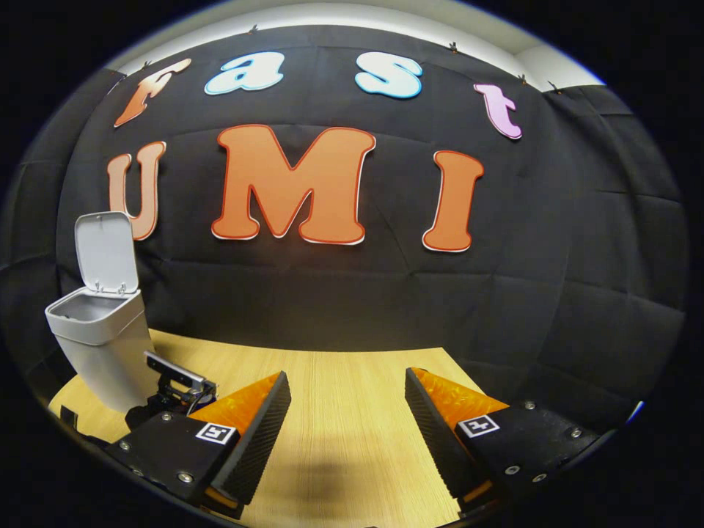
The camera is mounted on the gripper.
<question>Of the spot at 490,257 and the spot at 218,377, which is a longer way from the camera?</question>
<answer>spot at 490,257</answer>
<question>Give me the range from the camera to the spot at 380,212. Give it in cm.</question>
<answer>63.4</answer>
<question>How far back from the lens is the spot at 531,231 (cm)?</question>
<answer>74.8</answer>
